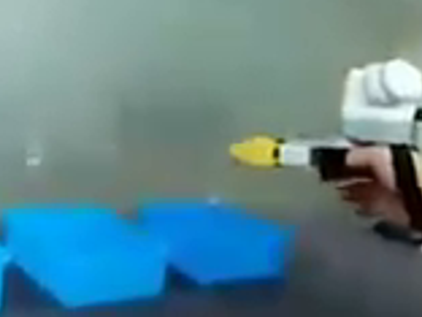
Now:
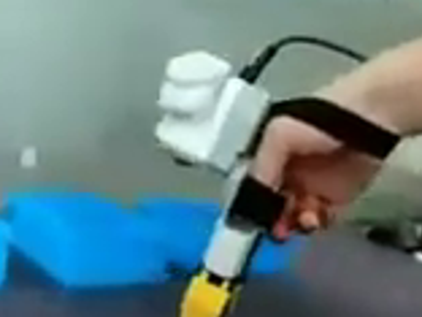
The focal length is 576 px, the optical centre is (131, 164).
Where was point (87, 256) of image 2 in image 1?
[85, 272]
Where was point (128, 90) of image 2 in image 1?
[128, 88]
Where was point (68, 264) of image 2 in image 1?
[66, 282]
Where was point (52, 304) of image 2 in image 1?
out of view
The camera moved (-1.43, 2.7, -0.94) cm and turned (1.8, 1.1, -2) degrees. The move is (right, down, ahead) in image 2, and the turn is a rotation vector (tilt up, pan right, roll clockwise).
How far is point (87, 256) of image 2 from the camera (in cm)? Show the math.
Match in image 1: (85, 272)
Lens distortion: small
Corrected for the turn = (85, 272) rotated by (-1.8, -1.1, 2) degrees = (69, 289)
Disparity in y = 289 − 256 = 33 px
Pixels from centre = 289 − 164 = 125 px
Depth = (focal length × move down − pixels from centre × move ahead) / disparity = (576 × 2.7 − 125 × (-0.94)) / 33 = (1555.2 − (-117.5)) / 33 = 1672.7 / 33 = 50.7 cm
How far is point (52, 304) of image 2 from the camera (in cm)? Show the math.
Match in image 1: out of view, so can't triangulate
Estimated depth ≈ 45.5 cm
